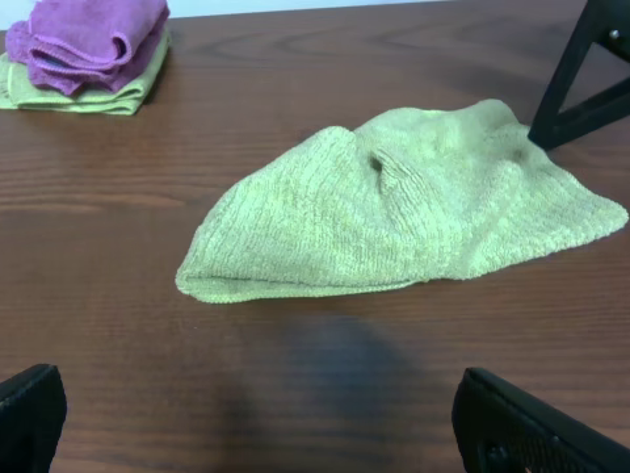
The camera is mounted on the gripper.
The distance from the camera to the green cloth seen at column 416, row 199 is 0.262 m.
